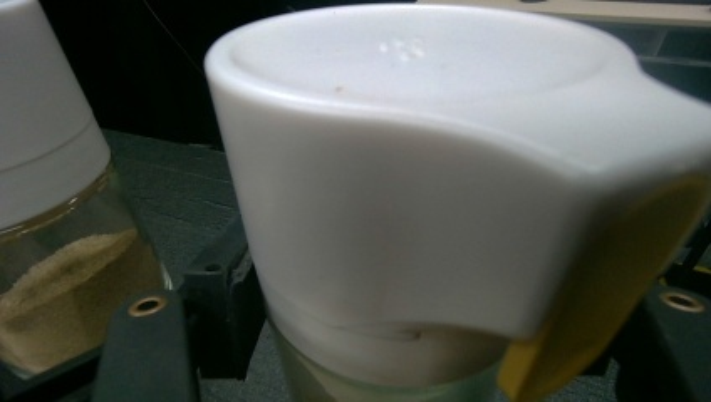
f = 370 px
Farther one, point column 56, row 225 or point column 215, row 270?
point column 56, row 225

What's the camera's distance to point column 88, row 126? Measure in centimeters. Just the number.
14.9

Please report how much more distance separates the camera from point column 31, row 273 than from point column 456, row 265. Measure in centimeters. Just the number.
8.8

